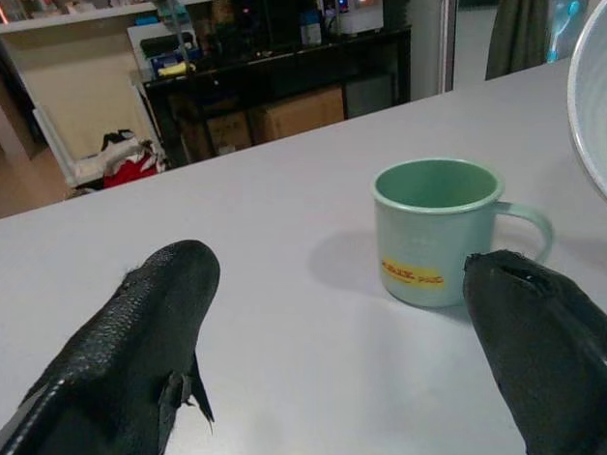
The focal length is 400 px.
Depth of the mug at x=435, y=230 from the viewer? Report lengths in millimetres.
227 millimetres
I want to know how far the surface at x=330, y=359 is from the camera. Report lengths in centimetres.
23.6 centimetres
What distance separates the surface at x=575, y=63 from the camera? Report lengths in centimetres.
18.8 centimetres
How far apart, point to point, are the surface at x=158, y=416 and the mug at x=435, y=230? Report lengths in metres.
0.192 metres
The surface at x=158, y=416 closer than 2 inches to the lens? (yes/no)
no
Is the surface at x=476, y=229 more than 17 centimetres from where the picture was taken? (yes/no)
yes
